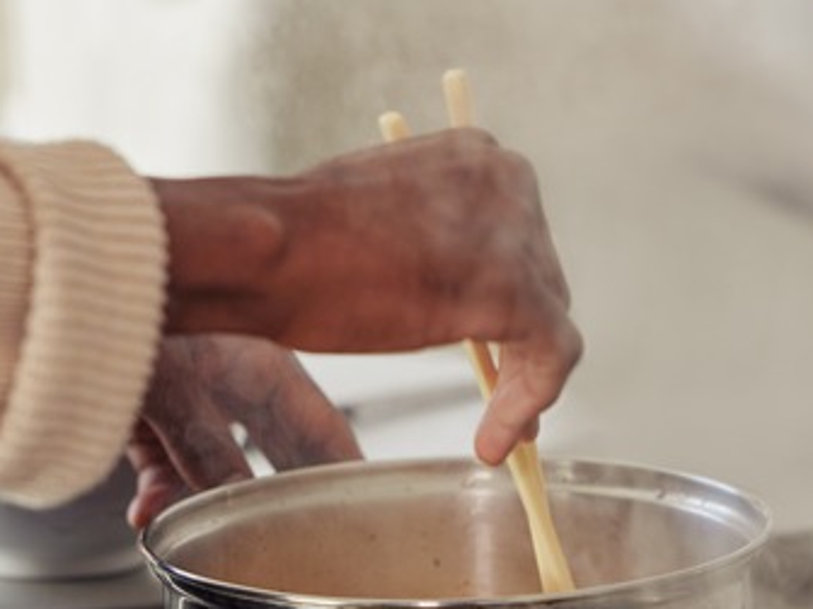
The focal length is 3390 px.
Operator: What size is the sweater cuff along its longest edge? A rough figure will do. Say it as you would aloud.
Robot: Twelve centimetres
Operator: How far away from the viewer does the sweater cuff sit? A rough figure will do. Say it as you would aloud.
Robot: One hundred seven centimetres
